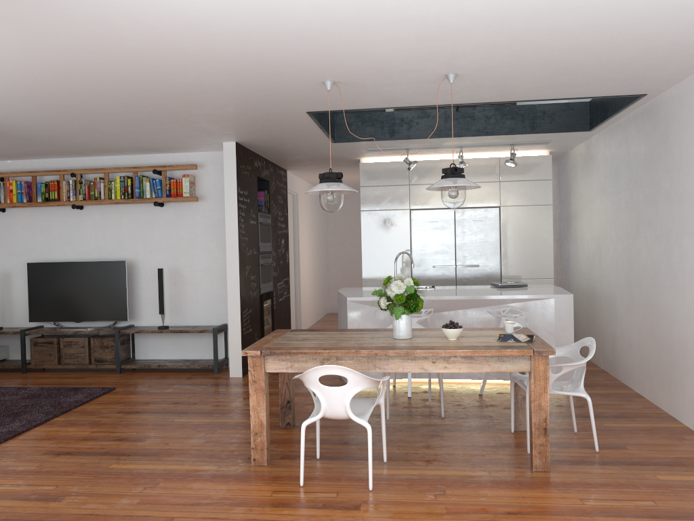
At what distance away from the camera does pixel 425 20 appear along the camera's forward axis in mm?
3050

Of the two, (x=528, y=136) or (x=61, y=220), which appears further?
(x=61, y=220)

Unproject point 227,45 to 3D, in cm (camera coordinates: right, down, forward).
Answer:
(-67, -120, 335)

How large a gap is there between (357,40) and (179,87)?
4.97 ft

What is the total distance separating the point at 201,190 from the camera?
22.9ft

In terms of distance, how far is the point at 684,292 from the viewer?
4371mm

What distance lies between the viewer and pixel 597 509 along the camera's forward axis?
121 inches

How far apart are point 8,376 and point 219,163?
337cm

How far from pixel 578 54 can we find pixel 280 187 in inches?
206

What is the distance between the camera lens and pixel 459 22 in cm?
309

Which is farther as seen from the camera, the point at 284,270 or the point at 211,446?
the point at 284,270

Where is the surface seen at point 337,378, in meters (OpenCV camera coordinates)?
(-0.10, 1.23, 6.23)

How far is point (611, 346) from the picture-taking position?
19.9 ft

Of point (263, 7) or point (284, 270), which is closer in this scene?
point (263, 7)

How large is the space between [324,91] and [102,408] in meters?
3.33

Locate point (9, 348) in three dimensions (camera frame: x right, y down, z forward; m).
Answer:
(-4.11, 1.07, 7.33)

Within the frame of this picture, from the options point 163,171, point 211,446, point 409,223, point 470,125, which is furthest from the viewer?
point 409,223

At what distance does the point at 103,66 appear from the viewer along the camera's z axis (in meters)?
3.68

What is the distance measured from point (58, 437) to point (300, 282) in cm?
548

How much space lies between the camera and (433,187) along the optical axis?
415 centimetres

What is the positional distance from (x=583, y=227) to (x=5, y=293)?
697 cm

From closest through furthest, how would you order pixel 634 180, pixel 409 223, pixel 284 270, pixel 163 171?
pixel 634 180, pixel 163 171, pixel 409 223, pixel 284 270

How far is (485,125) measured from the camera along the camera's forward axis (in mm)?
6341
